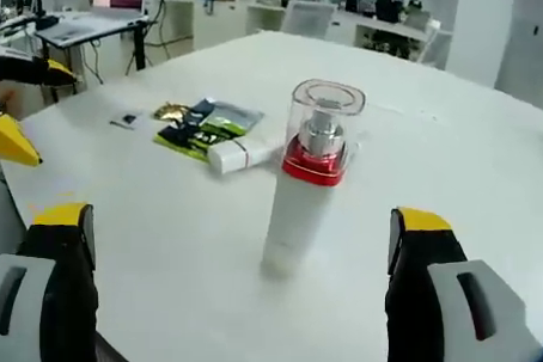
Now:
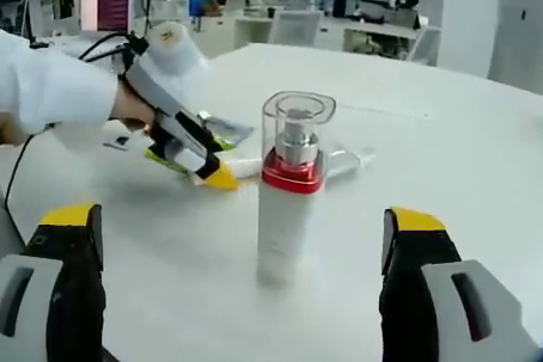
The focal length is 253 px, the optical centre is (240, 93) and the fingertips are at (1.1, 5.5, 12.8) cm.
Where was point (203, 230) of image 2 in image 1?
[209, 218]
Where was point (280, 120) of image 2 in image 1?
[309, 107]
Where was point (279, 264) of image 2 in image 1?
[285, 256]
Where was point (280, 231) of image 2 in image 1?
[295, 222]
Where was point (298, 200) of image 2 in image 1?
[317, 192]
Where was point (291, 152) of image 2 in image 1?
[314, 142]
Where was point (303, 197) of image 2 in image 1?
[322, 189]
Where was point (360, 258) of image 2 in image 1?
[365, 255]
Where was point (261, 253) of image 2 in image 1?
[268, 245]
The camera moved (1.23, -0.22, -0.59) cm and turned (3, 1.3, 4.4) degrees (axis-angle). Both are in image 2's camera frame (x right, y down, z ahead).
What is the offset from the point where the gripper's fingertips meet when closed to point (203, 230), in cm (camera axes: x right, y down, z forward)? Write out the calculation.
Match in image 1: (209, 218)
Lens distortion: too large to triangulate
Depth ≈ 24.2 cm
Right of the camera ≈ -4.0 cm
Down from the camera ≈ 14.8 cm
Offset = (right, down, depth) − fingertips = (-4.0, 14.8, 24.2) − (1.1, 5.5, 12.8) = (-5.1, 9.3, 11.4) cm
Would the fingertips close on that exact spot? no
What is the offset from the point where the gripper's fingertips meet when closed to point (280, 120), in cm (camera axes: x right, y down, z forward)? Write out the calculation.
Match in image 1: (309, 107)
Lens distortion: small
Without the rotation = (309, 107) rotated by (-3, -1.3, -4.4) degrees = (304, 115)
Shift in x = 304 − 280 = 24 px
Pixels from centre = 304 − 240 = 64 px
Depth = (focal length × move right − pixels from centre × move ahead) / shift = (253 × 1.23 − 64 × (-0.59)) / 24 = (311.19 − (-37.76)) / 24 = 348.95 / 24 = 14.5 cm
Right of the camera = (x − centre x) × depth / focal length = (280 − 240) × 14.5 / 253 = 2.3 cm
Down from the camera = (y − centre y) × depth / focal length = (120 − 93) × 14.5 / 253 = 1.5 cm
Offset = (right, down, depth) − fingertips = (2.3, 1.5, 14.5) − (1.1, 5.5, 12.8) = (1.2, -4.0, 1.7) cm
Would the fingertips close on that exact spot? no
